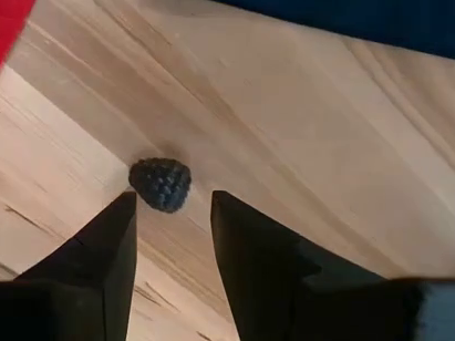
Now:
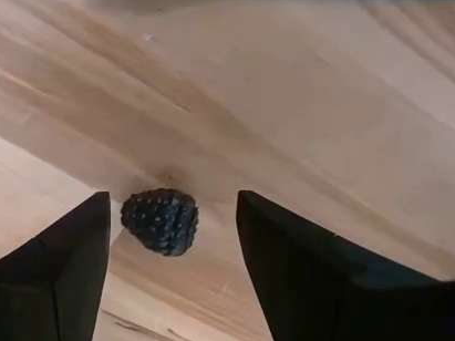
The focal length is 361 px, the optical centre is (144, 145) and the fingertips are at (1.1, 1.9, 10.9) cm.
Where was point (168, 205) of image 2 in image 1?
[170, 171]
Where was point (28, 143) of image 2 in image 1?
[62, 102]
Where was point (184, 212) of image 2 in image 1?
[182, 177]
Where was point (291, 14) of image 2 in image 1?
[288, 37]
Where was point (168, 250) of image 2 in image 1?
[164, 205]
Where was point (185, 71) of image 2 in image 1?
[202, 68]
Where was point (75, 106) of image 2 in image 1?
[109, 80]
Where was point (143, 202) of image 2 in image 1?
[148, 165]
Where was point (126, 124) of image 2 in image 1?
[148, 102]
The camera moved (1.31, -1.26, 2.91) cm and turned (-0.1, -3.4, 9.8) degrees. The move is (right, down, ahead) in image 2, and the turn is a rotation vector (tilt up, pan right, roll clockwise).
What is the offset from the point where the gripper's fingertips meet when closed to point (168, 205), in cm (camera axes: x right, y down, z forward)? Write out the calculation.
Match in image 1: (170, 171)
Lens distortion: small
Without the rotation = (170, 171) rotated by (0.1, 3.4, -9.8) degrees = (196, 164)
Parallax in y = 164 - 205 = -41 px
Pixels from centre = 164 - 145 = 19 px
Depth = (focal length * move down - pixels from centre * move ahead) / parallax = (361 * (-1.26) - 19 * 2.91) / (-41) = (-454.86 - 55.29) / (-41) = -510.15 / (-41) = 12.4 cm
Right of the camera = (x - centre x) * depth / focal length = (168 - 144) * 12.4 / 361 = 0.8 cm
Down from the camera = (y - centre y) * depth / focal length = (205 - 145) * 12.4 / 361 = 2.1 cm
Offset = (right, down, depth) - fingertips = (0.8, 2.1, 12.4) - (1.1, 1.9, 10.9) = (-0.3, 0.2, 1.5) cm
If I closed now, would that point be between the fingertips? maybe
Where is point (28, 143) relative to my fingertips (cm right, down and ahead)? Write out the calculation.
Match in image 1: (62, 102)
Lens distortion: small
Without the rotation = (62, 102) rotated by (0.1, 3.4, -9.8) degrees = (78, 114)
Parallax in x = 78 - 28 = 50 px
Pixels from centre = 78 - 144 = -66 px
Depth = (focal length * move right - pixels from centre * move ahead) / parallax = (361 * 1.31 - (-66) * 2.91) / 50 = (472.91 - (-192.06)) / 50 = 664.97 / 50 = 13.3 cm
Right of the camera = (x - centre x) * depth / focal length = (28 - 144) * 13.3 / 361 = -4.3 cm
Down from the camera = (y - centre y) * depth / focal length = (143 - 145) * 13.3 / 361 = -0.1 cm
Offset = (right, down, depth) - fingertips = (-4.3, -0.1, 13.3) - (1.1, 1.9, 10.9) = (-5.4, -2.0, 2.4) cm
If I closed now, would that point be between the fingertips? no
